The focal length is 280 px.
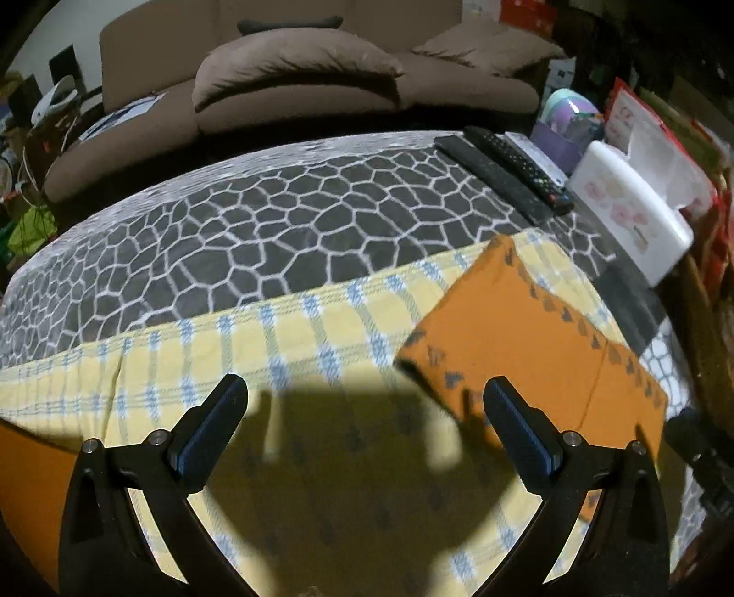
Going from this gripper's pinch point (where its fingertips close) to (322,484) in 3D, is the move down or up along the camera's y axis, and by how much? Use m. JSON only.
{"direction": "down", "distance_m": 0.060}

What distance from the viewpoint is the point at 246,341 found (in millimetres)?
159

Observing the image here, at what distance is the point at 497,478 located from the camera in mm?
120

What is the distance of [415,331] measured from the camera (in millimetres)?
150

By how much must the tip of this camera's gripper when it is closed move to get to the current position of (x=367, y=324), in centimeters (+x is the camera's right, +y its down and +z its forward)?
(0.2, -1.7, 4.0)

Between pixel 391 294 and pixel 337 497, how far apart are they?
126 millimetres

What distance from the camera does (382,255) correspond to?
205 mm

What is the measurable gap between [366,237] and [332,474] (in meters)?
0.164

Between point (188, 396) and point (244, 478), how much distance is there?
0.058 metres

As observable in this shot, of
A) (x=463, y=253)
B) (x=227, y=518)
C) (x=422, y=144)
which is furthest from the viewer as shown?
(x=422, y=144)

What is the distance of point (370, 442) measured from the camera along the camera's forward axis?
0.435 ft

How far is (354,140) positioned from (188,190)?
0.204 metres

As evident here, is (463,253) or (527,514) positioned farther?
(463,253)

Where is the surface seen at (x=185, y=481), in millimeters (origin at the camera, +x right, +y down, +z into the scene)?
(-49, 51, 53)

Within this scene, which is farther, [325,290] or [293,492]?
[325,290]

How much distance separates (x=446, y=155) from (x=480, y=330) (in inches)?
9.50

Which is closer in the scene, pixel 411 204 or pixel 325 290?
pixel 325 290

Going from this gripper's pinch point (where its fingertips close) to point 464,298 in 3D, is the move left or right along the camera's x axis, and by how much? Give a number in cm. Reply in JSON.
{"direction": "right", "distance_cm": 6.0}

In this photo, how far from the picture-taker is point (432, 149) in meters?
0.310

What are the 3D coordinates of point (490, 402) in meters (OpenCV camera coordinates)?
(0.050, 0.042, 0.099)

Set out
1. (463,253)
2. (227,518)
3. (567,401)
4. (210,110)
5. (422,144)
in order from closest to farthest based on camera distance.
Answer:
1. (227,518)
2. (567,401)
3. (463,253)
4. (422,144)
5. (210,110)

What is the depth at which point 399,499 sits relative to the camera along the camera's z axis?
0.116 m

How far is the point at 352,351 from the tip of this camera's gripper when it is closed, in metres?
0.031

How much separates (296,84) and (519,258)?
26.36 inches

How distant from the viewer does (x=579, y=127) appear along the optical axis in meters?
0.260

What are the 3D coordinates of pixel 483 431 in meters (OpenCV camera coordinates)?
(0.064, 0.073, 0.131)

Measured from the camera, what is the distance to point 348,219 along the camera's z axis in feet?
0.738
